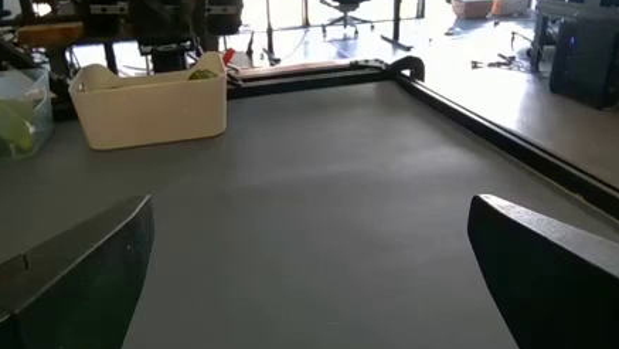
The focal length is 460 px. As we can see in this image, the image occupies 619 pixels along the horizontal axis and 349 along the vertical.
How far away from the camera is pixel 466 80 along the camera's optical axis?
296.5 centimetres

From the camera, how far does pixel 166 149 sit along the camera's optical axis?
0.564 m

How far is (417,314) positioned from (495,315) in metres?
0.051

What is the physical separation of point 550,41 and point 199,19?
9.578ft

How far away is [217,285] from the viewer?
1.146 ft

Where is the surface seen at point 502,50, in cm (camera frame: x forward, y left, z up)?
(330.8, -138.0, 89.4)

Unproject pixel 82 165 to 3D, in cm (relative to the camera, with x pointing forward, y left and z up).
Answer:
(53.7, 27.4, 1.1)

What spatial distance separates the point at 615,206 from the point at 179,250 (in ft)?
1.228

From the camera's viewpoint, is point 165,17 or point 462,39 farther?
point 462,39

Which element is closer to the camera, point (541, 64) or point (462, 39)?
point (541, 64)

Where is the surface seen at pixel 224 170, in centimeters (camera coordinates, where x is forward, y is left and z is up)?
(50.8, 9.6, 0.4)

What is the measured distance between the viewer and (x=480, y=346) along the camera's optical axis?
29.5 cm

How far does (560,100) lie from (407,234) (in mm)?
2592

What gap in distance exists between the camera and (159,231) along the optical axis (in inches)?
16.22

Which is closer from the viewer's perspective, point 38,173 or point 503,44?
point 38,173

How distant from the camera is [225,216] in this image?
16.89 inches

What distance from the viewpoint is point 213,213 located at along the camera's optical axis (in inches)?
17.10

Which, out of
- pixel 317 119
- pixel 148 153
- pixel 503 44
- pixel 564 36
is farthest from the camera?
pixel 503 44

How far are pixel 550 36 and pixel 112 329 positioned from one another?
10.740ft

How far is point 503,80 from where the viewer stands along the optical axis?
2929mm

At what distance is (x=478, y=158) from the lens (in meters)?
0.513

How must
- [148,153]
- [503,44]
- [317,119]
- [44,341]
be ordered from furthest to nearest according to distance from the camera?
[503,44]
[317,119]
[148,153]
[44,341]

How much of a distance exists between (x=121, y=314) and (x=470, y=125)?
550 mm
